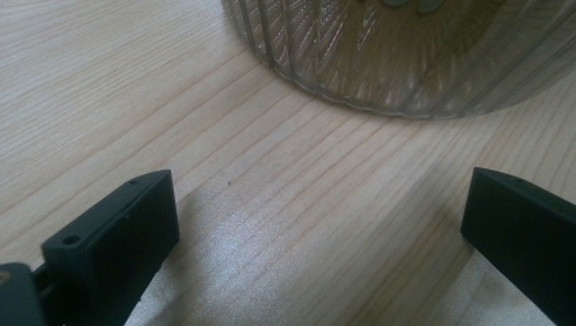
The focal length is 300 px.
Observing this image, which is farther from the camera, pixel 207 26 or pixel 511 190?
pixel 207 26

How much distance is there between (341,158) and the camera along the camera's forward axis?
10.9 centimetres

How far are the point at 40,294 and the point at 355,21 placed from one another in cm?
9.0

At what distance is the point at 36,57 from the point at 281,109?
4.40 inches

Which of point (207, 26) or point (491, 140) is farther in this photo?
point (207, 26)

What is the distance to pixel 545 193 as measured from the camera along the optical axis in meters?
0.068

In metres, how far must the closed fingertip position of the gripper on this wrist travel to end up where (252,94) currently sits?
0.044

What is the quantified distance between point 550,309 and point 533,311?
3.2 cm

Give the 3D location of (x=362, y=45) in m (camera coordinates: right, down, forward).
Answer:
(0.022, -0.035, 0.087)

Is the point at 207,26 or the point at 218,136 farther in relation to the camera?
the point at 207,26

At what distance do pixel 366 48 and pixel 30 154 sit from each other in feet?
0.410

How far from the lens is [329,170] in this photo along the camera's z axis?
0.351 ft

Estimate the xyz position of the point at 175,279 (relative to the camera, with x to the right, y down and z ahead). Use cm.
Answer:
(-3.5, 3.6, 9.1)

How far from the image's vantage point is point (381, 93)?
10.3cm

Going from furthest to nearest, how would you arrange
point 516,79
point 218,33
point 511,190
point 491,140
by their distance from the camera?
point 218,33 → point 491,140 → point 516,79 → point 511,190

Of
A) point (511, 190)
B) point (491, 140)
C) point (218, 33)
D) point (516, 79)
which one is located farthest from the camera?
point (218, 33)

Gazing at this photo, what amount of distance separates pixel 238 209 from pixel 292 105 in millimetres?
47

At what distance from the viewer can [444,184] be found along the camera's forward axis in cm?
10.5

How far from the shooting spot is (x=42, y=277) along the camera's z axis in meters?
0.050

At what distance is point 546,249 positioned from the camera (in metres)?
0.063

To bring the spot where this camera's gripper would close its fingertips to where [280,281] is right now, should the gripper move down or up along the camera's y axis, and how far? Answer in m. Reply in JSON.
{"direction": "down", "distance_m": 0.029}

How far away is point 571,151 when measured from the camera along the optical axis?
11.0 centimetres

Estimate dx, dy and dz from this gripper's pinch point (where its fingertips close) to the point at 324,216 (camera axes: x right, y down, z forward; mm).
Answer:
(3, 11, -14)

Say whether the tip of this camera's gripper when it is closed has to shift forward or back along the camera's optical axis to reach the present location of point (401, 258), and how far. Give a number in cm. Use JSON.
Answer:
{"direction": "back", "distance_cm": 1.9}

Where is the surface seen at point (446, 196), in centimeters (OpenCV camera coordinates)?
(5.5, 1.2, 10.3)

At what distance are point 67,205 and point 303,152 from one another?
8.4cm

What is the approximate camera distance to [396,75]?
0.094 metres
